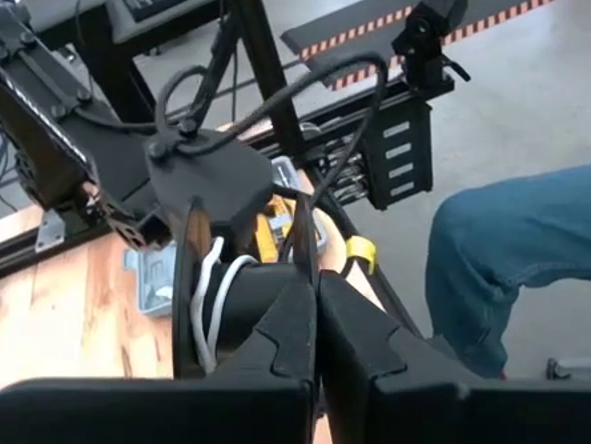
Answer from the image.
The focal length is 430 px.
- How far off is the spot at (x=285, y=366) from whoever took this picture? A rough figure will do. Write numbers in words.
- six centimetres
- Tell me the distance between the spot at (x=266, y=216) and the spot at (x=562, y=130). A rough figure will do. Write numbers in words.
- one hundred fifty-four centimetres
- What's the z-distance of the spot at (x=553, y=332) from the camera? A rough figure will do. Write numbers in words.
- one hundred seventeen centimetres
- How much distance separates the camera from the spot at (x=270, y=68)? A rough figure will do. Write numbers in words.
- sixty centimetres
- Estimate how far the spot at (x=285, y=366) lies from the spot at (x=312, y=7) in the physical scene. A rough figure will do. Write numbers in words.
- three hundred forty-nine centimetres
- Distance to the spot at (x=312, y=7) exceeds distance to the spot at (x=562, y=130) by how much? A rough figure will do. Write numbers in words.
- one hundred fifty centimetres
- camera to the spot at (x=266, y=216) distance pls
A rough figure will do. Write numbers in words.
- fifty-nine centimetres
- i need the depth for the spot at (x=497, y=300)
A rough figure will do. Write numbers in words.
- sixty-seven centimetres
